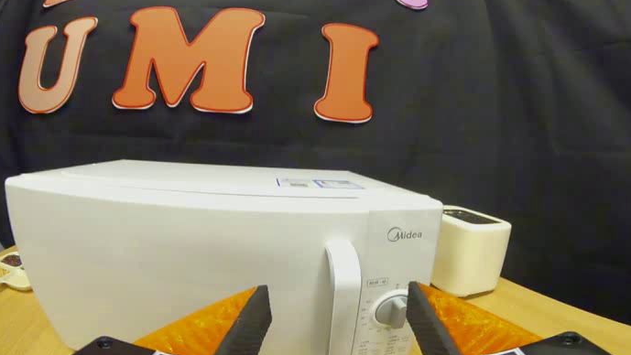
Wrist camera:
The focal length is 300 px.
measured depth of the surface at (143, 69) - 62 cm
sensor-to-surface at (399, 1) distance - 77 cm
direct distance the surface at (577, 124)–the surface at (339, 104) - 76 cm
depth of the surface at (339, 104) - 77 cm
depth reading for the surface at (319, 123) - 76 cm
